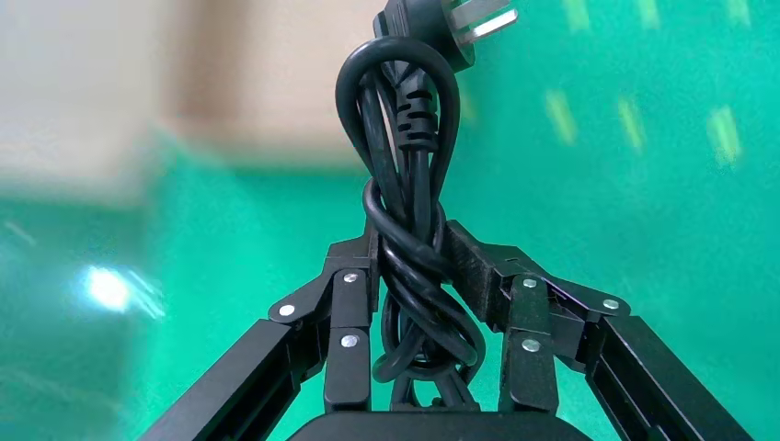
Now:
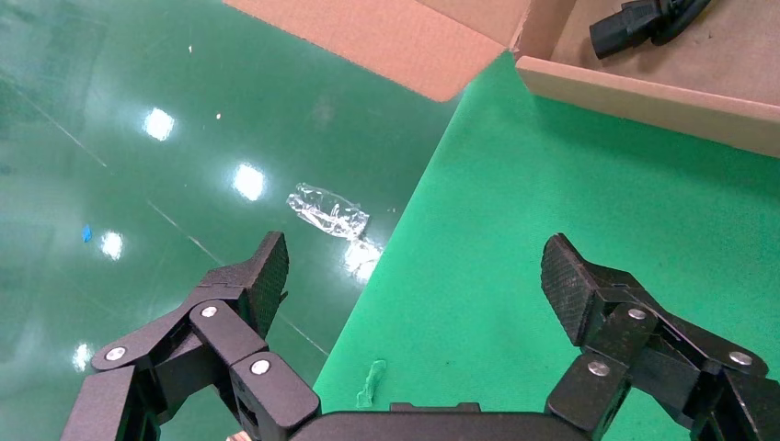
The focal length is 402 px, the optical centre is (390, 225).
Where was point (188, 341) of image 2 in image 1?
on the gripper
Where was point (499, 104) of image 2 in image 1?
[208, 201]
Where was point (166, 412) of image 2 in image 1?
on the gripper
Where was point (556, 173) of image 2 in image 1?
[262, 244]
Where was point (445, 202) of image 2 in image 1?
[191, 292]
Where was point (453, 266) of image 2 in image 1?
[212, 344]
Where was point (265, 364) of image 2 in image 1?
on the gripper
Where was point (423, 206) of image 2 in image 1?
[175, 300]
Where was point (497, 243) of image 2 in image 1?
[238, 313]
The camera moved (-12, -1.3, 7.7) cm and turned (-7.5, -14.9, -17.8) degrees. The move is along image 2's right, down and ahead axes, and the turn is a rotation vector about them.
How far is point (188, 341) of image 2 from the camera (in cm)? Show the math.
In image 1: it moves with the camera, so can't triangulate
Depth ≈ 10.1 cm
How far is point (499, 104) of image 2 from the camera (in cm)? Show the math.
In image 1: (208, 201)
Lens distortion: small
Without the rotation = (208, 201) rotated by (7.5, 14.9, 17.8) degrees = (342, 115)
Parallax in x = 342 − 499 = -157 px
Pixels from centre = 342 − 390 = -48 px
Depth = (focal length × move right − pixels from centre × move ahead) ÷ parallax = (402 × (-12) − (-48) × 7.7) ÷ (-157) = (-4824 − (-369.6)) ÷ (-157) = -4454.4 ÷ (-157) = 28.4 cm
